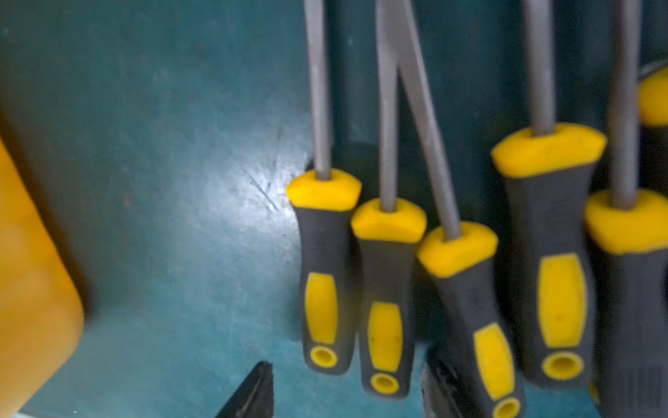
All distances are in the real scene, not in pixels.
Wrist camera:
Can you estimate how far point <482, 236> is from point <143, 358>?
The straight-line distance between point <143, 358> and point <482, 236> is 14.7 cm.
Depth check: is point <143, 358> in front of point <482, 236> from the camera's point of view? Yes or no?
No.
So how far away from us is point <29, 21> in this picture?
The scene depth at point <29, 21> is 7.5 cm.
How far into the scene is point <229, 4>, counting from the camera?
The range from the camera to point <229, 4> is 6.4 cm.
